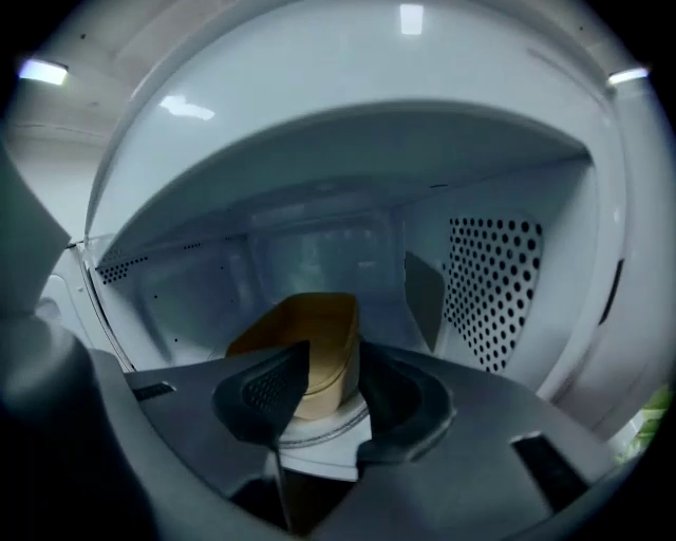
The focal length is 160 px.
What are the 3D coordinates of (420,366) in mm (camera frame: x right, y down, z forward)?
(37, 45, 60)

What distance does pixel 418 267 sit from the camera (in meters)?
0.153

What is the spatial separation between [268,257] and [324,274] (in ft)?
0.399

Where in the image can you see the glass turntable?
(316, 435)

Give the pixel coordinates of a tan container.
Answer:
(308, 335)

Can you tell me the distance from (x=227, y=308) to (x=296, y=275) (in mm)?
147

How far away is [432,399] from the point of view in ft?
0.133

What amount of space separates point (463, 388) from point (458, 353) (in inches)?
1.73

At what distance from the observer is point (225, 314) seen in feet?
0.828

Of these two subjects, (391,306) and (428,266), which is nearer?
(428,266)

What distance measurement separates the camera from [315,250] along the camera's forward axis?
291 millimetres

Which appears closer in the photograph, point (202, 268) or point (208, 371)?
point (208, 371)

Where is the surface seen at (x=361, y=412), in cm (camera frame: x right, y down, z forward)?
(2.2, 13.3, 11.5)

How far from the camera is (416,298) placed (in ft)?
0.539

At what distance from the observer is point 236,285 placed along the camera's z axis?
28.6 centimetres

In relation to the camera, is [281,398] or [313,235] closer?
[281,398]

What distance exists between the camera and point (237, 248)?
28.2 cm

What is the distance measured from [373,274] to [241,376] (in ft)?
0.833

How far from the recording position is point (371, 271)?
0.920ft
